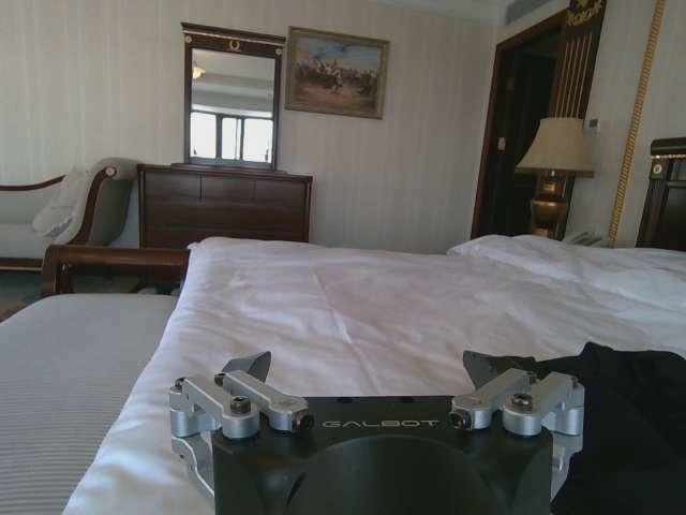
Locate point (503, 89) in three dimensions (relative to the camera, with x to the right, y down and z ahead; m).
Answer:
(1.306, -1.433, 3.454)

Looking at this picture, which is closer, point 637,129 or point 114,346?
point 114,346

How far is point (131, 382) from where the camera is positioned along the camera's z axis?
0.83 meters

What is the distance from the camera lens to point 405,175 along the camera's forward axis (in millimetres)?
3584

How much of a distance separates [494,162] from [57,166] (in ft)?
11.11

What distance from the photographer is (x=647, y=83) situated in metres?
2.14

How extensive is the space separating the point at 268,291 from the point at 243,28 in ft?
9.39

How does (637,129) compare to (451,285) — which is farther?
(637,129)

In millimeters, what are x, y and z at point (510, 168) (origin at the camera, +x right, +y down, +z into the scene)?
(1403, -799, 3553)

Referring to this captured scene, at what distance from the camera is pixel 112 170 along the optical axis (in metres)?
2.44

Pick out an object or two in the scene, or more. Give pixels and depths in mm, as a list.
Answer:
- shirt [634,397]: 458 mm

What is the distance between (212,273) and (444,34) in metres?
3.21

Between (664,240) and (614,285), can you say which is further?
(664,240)

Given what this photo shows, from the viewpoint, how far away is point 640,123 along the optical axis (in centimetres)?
217.5

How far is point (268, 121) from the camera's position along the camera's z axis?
3.22 m

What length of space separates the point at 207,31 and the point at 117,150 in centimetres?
107.3

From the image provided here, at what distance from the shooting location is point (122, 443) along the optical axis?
40.6 cm

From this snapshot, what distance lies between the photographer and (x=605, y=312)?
0.96 metres
